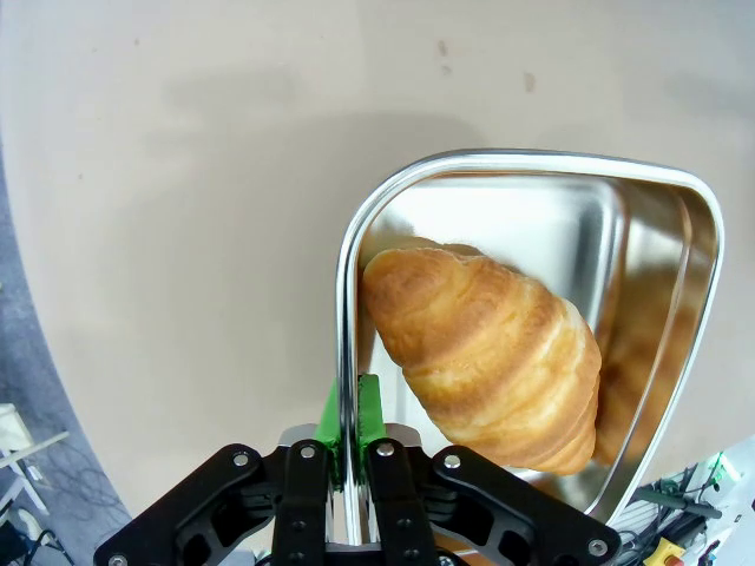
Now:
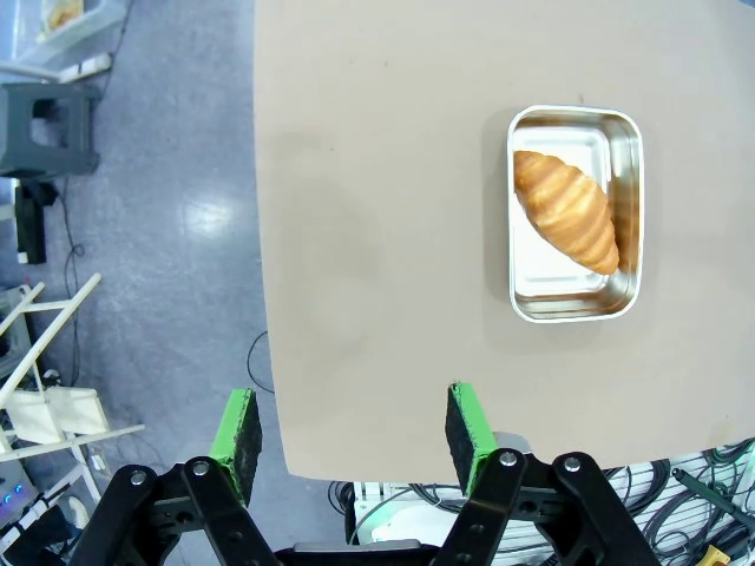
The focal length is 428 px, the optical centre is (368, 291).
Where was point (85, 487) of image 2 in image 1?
[29, 498]
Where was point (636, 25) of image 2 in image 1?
out of view
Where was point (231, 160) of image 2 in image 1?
hidden
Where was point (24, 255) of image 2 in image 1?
out of view
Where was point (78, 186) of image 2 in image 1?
out of view
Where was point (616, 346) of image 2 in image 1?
hidden
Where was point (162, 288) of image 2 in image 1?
hidden
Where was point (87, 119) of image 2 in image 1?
out of view
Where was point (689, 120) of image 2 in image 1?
[632, 71]
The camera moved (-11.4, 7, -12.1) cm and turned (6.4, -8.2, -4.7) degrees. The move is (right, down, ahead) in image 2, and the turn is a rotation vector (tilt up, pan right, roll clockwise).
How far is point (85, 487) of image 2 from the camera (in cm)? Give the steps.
In image 1: (29, 498)
Lens distortion: too large to triangulate
Estimated depth ≈ 181.0 cm
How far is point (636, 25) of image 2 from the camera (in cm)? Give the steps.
In image 1: out of view, so can't triangulate
Estimated depth ≈ 31.5 cm
